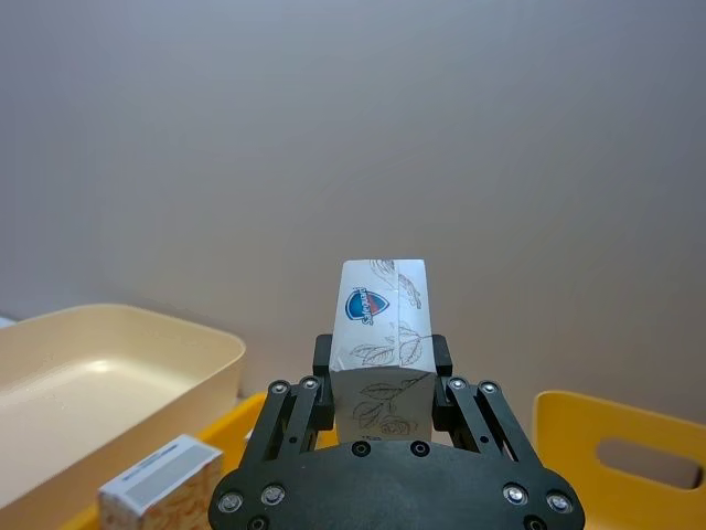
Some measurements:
Which has more distance from the camera: pixel <398, 20> or pixel <337, 261>?
A. pixel <337, 261>
B. pixel <398, 20>
Answer: A.
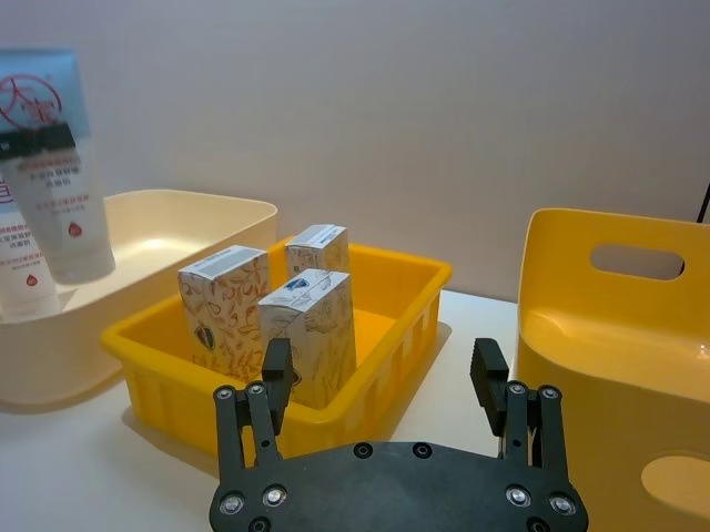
Which has more distance from the camera: pixel <18, 251> or pixel <274, 54>?
A. pixel <18, 251>
B. pixel <274, 54>
Answer: B.
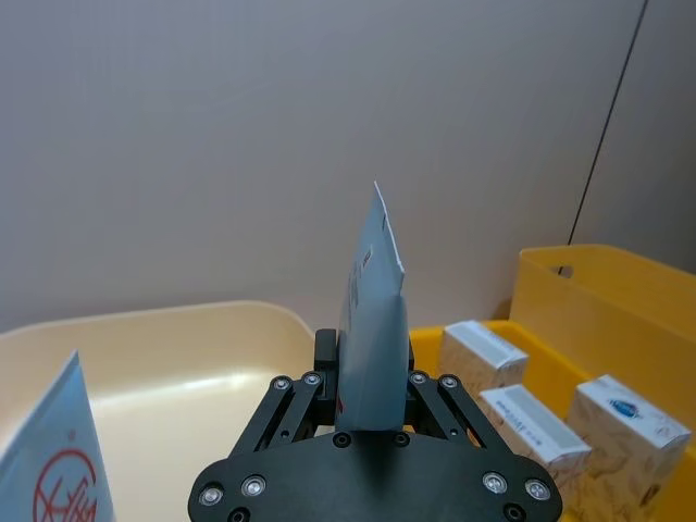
Which has more distance from the camera: pixel <646, 359> or pixel <63, 280>?
A. pixel <646, 359>
B. pixel <63, 280>
Answer: A.
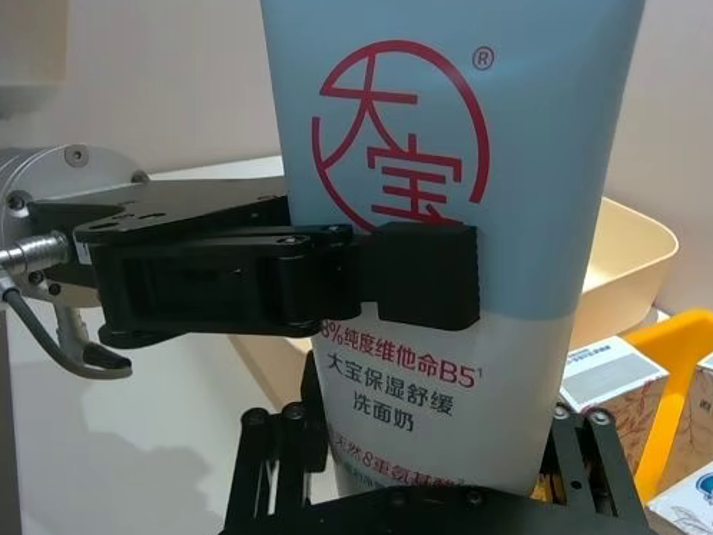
Which has more distance from the camera: pixel <546, 268> or pixel <115, 156>?
A. pixel <115, 156>
B. pixel <546, 268>
Answer: A.
